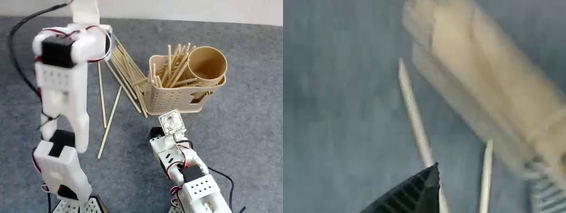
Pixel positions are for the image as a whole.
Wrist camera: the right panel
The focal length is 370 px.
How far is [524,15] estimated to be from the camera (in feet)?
1.046

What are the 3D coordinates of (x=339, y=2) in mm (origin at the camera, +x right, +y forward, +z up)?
(-75, 338, 93)

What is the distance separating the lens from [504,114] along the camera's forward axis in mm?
296

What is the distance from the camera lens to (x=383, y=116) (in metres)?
0.310

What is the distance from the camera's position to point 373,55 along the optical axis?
0.323 m

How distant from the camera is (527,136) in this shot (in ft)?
0.948

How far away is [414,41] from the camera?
1.056 ft

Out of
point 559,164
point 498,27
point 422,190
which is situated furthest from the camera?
point 498,27

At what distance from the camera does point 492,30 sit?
1.041 ft

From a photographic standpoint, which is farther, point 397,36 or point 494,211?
point 397,36

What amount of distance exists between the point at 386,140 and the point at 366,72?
6.2cm

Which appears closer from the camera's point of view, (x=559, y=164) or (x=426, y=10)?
(x=559, y=164)

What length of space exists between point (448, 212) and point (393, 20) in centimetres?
17.1

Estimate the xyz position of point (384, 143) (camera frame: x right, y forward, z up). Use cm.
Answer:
(-3.3, 30.4, -3.1)

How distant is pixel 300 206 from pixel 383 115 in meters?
0.098

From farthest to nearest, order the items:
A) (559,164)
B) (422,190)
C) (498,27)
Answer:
1. (498,27)
2. (559,164)
3. (422,190)

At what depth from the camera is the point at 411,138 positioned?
0.303 meters

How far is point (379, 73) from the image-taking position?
0.319 metres

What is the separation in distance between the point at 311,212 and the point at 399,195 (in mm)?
206

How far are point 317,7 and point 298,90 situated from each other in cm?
7.7

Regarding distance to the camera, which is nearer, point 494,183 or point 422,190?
point 422,190

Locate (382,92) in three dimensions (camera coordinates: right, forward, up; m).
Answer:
(-0.035, 0.315, 0.012)

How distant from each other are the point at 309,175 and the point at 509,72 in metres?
0.186
